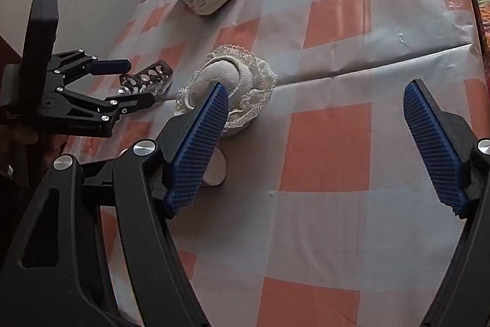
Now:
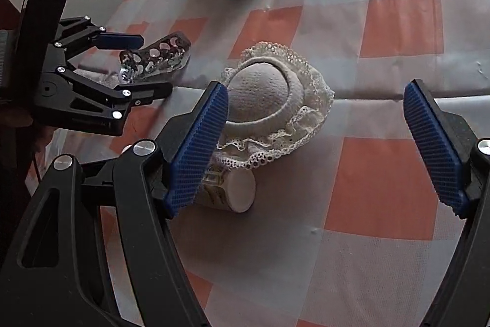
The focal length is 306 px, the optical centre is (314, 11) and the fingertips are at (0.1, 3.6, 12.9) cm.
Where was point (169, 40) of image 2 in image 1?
[155, 67]
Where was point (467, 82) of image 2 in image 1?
[391, 52]
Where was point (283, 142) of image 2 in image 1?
[236, 116]
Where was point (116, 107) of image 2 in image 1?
[105, 113]
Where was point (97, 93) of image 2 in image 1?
[90, 104]
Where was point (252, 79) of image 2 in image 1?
[211, 72]
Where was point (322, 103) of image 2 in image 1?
[267, 85]
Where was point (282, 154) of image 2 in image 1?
[237, 127]
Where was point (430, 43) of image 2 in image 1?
[360, 26]
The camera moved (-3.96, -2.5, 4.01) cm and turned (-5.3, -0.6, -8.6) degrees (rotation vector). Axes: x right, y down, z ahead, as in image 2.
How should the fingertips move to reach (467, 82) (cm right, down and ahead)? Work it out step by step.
Match in image 1: (391, 52)
Lens distortion: too large to triangulate
Depth by eye ≈ 15.8 cm
Right of the camera ≈ 9.0 cm
Down from the camera ≈ 4.2 cm
From the fingertips = (right, down, depth) − fingertips = (9.0, 4.2, 15.8) − (0.1, 3.6, 12.9) = (8.9, 0.6, 2.9) cm
Is that point where the fingertips would close? no
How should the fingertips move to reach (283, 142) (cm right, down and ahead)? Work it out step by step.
Match in image 1: (236, 116)
Lens distortion: small
Without the rotation = (236, 116) rotated by (5.3, 0.6, 8.6) degrees = (229, 73)
Parallax in y = 73 − 142 = -69 px
Pixels from centre = 73 − 11 = 62 px
Depth = (focal length × move down − pixels from centre × move ahead) / parallax = (306 × (-2.5) − 62 × 4.01) / (-69) = (-765 − 248.62) / (-69) = -1013.62 / (-69) = 14.7 cm
Right of the camera ≈ -1.6 cm
Down from the camera ≈ 6.7 cm
From the fingertips = (right, down, depth) − fingertips = (-1.6, 6.7, 14.7) − (0.1, 3.6, 12.9) = (-1.7, 3.1, 1.8) cm
Is that point where the fingertips would close? no
